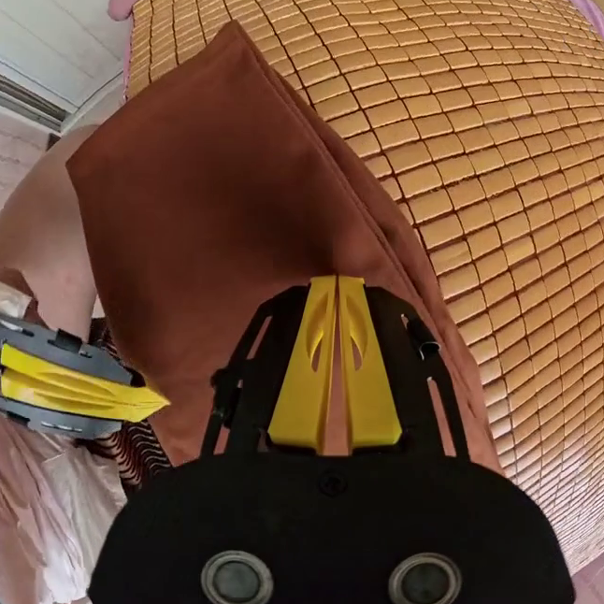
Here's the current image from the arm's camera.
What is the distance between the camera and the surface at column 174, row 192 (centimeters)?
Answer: ~15.8 cm.
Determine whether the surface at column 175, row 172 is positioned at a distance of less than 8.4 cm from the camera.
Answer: No.
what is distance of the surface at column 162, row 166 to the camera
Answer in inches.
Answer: ~6.3 in.
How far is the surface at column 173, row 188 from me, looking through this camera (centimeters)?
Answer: ~15.8 cm.
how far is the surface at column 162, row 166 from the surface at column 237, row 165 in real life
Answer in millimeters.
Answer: ~61 mm.
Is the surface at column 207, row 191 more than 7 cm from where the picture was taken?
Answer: Yes.
